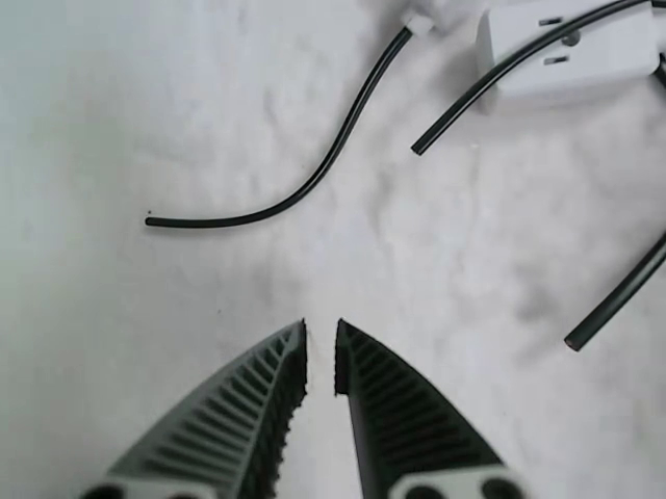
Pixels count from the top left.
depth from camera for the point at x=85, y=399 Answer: approximately 6.6 inches
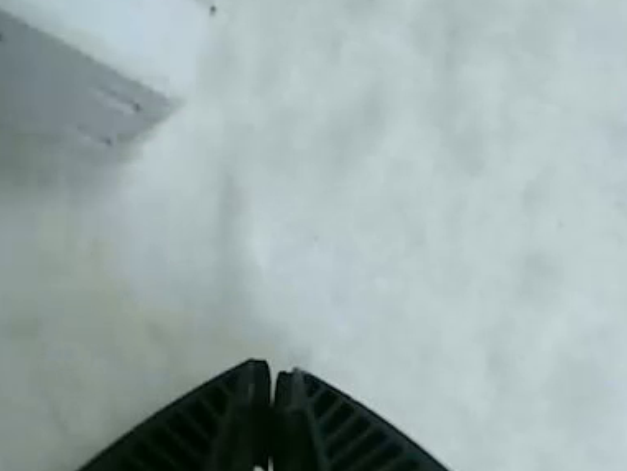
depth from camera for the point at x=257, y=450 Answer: approximately 4.7 inches
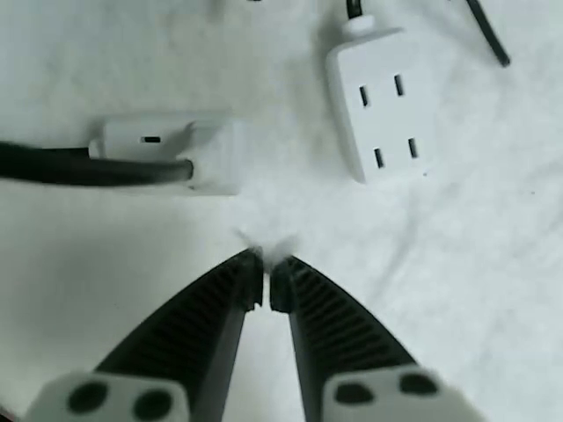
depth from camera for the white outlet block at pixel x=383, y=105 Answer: approximately 5.7 inches
